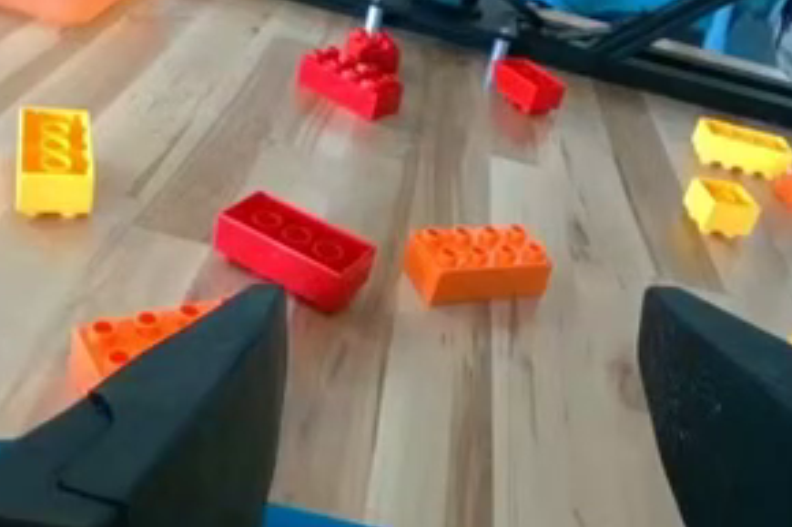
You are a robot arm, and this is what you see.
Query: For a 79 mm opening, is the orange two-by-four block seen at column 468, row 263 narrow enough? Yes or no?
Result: yes
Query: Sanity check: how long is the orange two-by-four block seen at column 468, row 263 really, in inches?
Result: around 2.7 in
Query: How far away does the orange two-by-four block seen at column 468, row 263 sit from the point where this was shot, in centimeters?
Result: around 40.4 cm
